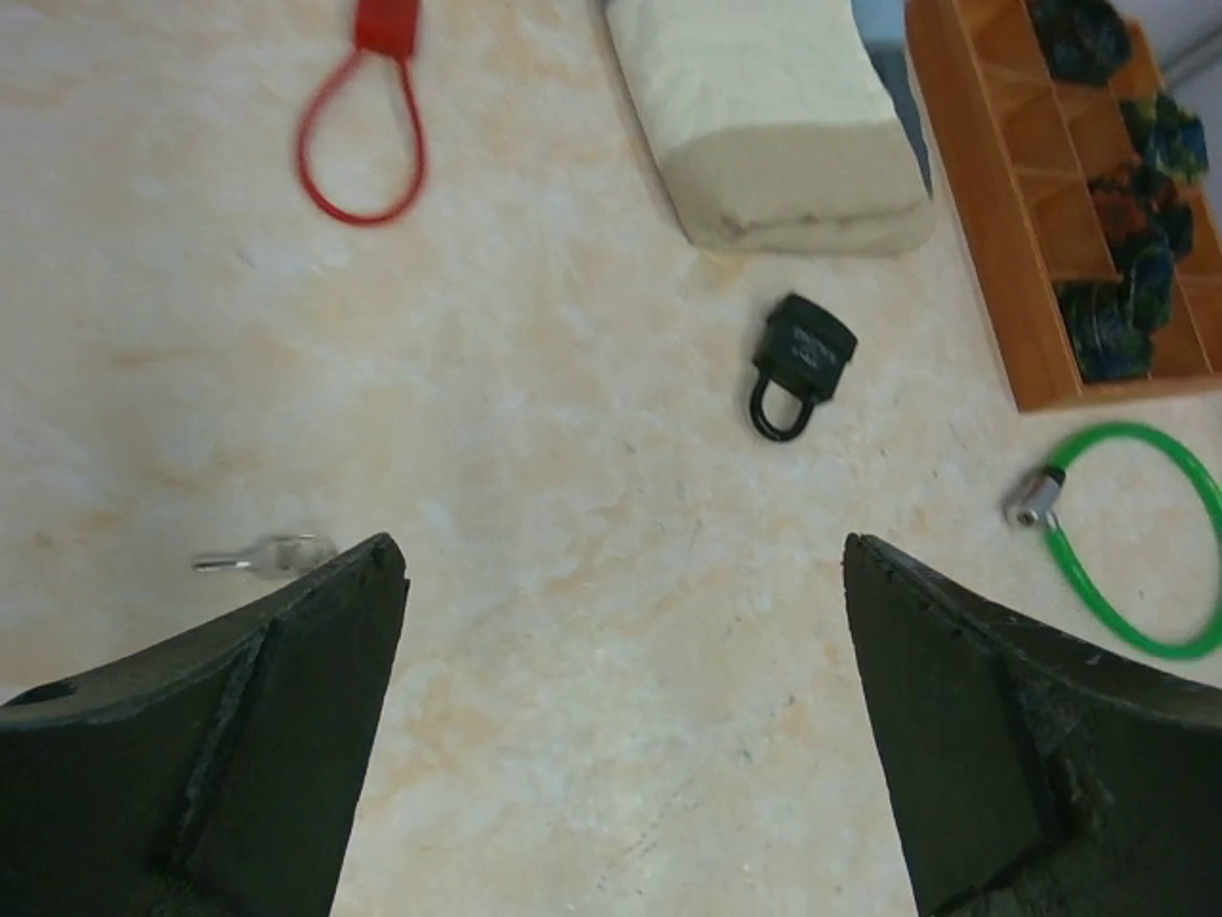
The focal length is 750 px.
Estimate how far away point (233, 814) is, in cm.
8.6
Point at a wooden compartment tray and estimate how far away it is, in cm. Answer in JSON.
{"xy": [1024, 138], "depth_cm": 60.5}
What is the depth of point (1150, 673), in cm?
8.2
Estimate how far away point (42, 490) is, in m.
0.296
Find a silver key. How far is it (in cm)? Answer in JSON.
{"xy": [277, 554], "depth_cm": 32.4}
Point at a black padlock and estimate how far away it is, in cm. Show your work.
Position in the image: (808, 344)
Opposite edges: (757, 354), (832, 391)
Span in the image = sqrt((832 - 757)^2 + (391 - 354)^2) = 84 px
Actual span: about 5.1 cm
Distance = focal length * actual span / span in the image = 750 * 5.1 / 84 = 45.5 cm
